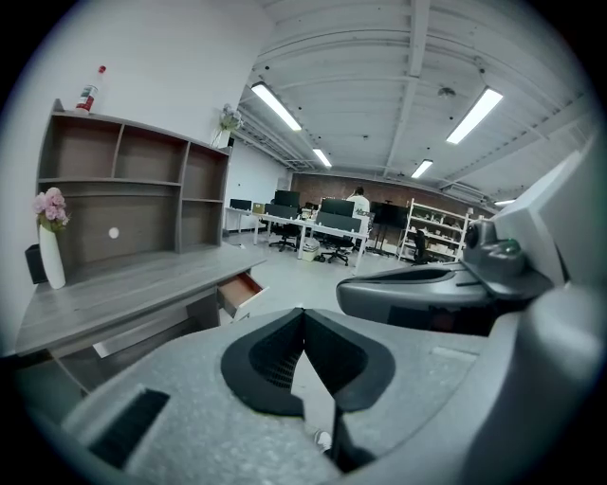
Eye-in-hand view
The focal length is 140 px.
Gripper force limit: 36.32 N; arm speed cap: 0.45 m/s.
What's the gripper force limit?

36.32 N

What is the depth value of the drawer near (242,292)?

0.67 metres

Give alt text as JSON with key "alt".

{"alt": "Fisheye view past a gripper of a grey desk with a hutch, with office workstations and shelving in the background"}

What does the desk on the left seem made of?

Grey wood or wood laminate

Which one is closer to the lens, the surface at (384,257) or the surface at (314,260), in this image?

The surface at (314,260)

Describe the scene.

A fisheye view from behind a gripper shows a grey desk with a hutch on the left, holding a vase of pink flowers and a bottle on top. Further back are white desks with monitors, office chairs, a person and a white shelving unit. Long lights hang from a white ceiling.

